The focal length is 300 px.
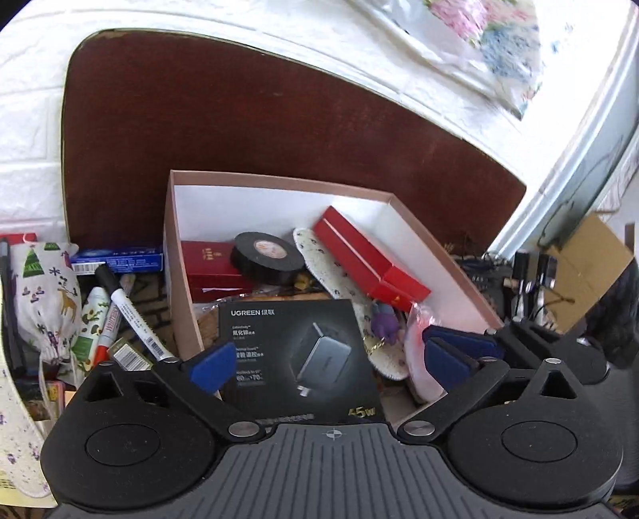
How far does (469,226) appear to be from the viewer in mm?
607

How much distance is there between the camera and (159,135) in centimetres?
22.7

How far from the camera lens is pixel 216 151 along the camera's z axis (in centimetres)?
26.9

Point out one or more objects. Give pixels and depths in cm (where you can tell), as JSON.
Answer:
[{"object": "dark brown board", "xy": [240, 120], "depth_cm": 25.8}, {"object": "charger box", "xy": [296, 359], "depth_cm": 18.5}, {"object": "white brick wall", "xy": [32, 132]}, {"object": "open box", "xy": [280, 180], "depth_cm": 31.6}]

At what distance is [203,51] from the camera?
19.0cm

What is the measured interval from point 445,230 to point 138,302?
54.2cm

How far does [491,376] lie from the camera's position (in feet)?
0.263

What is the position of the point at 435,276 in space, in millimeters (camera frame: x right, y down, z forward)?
(134, 7, 369)

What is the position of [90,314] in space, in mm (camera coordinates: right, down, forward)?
(-228, 41, 211)

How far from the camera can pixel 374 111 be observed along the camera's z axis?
31.5 cm

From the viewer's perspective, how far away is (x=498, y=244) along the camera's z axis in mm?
889

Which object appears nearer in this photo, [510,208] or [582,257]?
[510,208]

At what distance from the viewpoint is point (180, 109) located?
22.0cm

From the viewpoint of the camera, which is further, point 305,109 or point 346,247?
point 346,247

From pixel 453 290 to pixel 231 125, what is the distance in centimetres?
31.4

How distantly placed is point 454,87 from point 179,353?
49.1cm

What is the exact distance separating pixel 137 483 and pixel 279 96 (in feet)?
1.010

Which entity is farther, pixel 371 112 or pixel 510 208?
pixel 510 208
